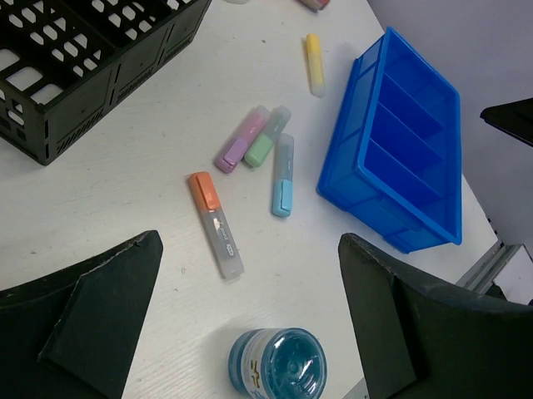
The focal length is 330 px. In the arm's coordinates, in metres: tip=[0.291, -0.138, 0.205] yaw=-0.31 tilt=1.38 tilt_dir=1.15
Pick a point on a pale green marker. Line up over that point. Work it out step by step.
Pale green marker: at (258, 151)
Spot straight below the gripper: (148, 299)
Error right in the picture ≈ 0.097 m
Error up in the picture ≈ 0.182 m
Picture right, in the arm's axes = (cos(yaw), sin(yaw)) = (cos(-0.31), sin(-0.31)) = (0.952, -0.305)
Picture up, in the arm's axes = (-sin(yaw), cos(yaw)) = (0.305, 0.952)
Move = error right × picture right + error up × picture up = 0.097 × (0.952, -0.305) + 0.182 × (0.305, 0.952) = (0.148, 0.144) m
Goal = tip + move = (0.291, -0.138) + (0.148, 0.144) = (0.439, 0.006) m
Length of the move = √(0.148² + 0.144²) = 0.206 m
Lined up to begin with (within 0.02 m)? 0.206 ≥ 0.02, so no
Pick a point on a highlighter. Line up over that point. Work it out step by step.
Highlighter: at (201, 183)
Spot straight below the gripper: (148, 299)
Error right in the picture ≈ 0.031 m
Error up in the picture ≈ 0.120 m
Picture right, in the arm's axes = (cos(yaw), sin(yaw)) = (cos(-0.31), sin(-0.31)) = (0.952, -0.305)
Picture up, in the arm's axes = (-sin(yaw), cos(yaw)) = (0.305, 0.952)
Move = error right × picture right + error up × picture up = 0.031 × (0.952, -0.305) + 0.120 × (0.305, 0.952) = (0.066, 0.105) m
Goal = tip + move = (0.291, -0.138) + (0.066, 0.105) = (0.357, -0.033) m
Length of the move = √(0.066² + 0.105²) = 0.124 m
Lined up to begin with (within 0.02 m)? 0.124 ≥ 0.02, so no
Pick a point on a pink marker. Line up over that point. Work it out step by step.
Pink marker: at (252, 125)
Spot straight below the gripper: (148, 299)
Error right in the picture ≈ 0.090 m
Error up in the picture ≈ 0.222 m
Picture right, in the arm's axes = (cos(yaw), sin(yaw)) = (cos(-0.31), sin(-0.31)) = (0.952, -0.305)
Picture up, in the arm's axes = (-sin(yaw), cos(yaw)) = (0.305, 0.952)
Move = error right × picture right + error up × picture up = 0.090 × (0.952, -0.305) + 0.222 × (0.305, 0.952) = (0.153, 0.184) m
Goal = tip + move = (0.291, -0.138) + (0.153, 0.184) = (0.444, 0.046) m
Length of the move = √(0.153² + 0.184²) = 0.239 m
Lined up to begin with (within 0.02 m)? 0.239 ≥ 0.02, so no
